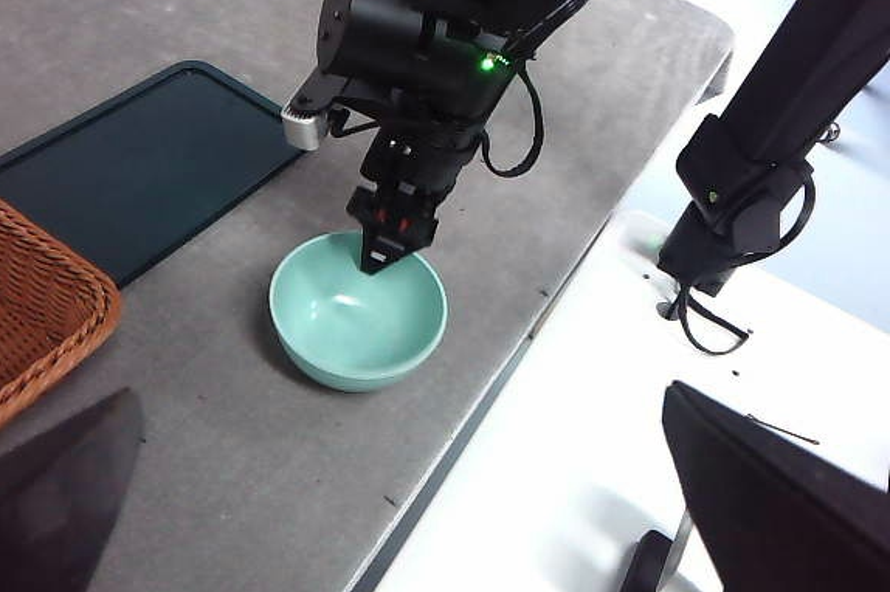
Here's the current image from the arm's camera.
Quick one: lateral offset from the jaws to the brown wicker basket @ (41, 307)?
9.4 inches to the left

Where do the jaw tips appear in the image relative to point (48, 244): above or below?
below

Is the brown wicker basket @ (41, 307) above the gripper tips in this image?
yes

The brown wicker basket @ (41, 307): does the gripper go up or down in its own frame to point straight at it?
down

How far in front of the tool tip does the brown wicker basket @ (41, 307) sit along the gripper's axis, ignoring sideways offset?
approximately 12.2 inches

